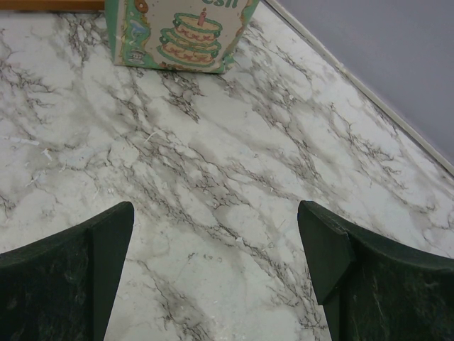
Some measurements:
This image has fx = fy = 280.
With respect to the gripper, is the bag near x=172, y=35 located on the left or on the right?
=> left
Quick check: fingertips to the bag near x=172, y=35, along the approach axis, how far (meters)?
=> 0.318 m
